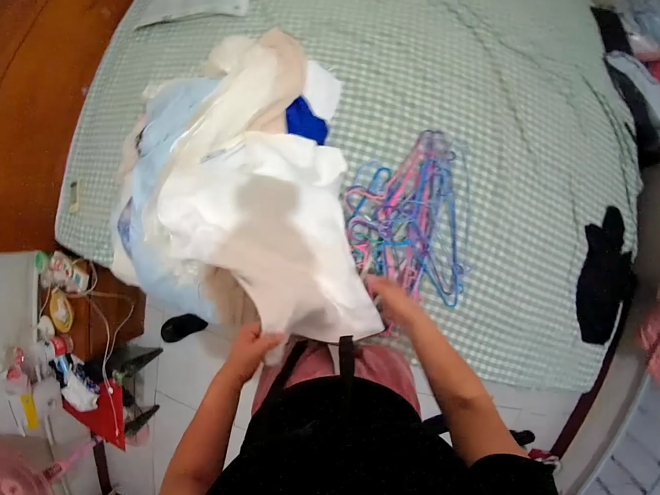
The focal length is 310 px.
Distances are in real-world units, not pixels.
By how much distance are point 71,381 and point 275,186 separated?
1166mm

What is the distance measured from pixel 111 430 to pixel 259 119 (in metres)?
1.36

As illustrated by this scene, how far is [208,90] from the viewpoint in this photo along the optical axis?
703mm

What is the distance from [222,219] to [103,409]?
1.04 m

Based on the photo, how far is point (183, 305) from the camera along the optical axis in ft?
2.57

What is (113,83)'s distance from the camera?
0.78m

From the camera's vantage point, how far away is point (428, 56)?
0.74 m

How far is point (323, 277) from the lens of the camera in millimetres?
780

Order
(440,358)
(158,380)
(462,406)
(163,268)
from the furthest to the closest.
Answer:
1. (158,380)
2. (163,268)
3. (440,358)
4. (462,406)

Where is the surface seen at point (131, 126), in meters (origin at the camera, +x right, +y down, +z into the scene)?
(-0.626, -0.402, 0.778)

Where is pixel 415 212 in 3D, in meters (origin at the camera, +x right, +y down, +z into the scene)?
(0.216, -0.089, 0.748)

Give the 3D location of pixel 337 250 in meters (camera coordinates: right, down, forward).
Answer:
(0.019, 0.008, 0.755)

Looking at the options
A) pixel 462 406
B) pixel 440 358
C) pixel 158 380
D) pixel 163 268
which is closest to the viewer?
pixel 462 406

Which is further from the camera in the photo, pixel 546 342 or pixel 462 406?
pixel 546 342

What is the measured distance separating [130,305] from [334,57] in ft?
4.02

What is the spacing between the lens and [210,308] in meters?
0.78

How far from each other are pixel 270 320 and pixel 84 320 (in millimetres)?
994

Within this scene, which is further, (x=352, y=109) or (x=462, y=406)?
(x=352, y=109)

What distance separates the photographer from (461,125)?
0.74 m

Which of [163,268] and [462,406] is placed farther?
[163,268]

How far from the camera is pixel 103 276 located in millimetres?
902

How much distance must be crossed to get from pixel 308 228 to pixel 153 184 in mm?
419

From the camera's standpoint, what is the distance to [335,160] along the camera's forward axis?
72.8cm
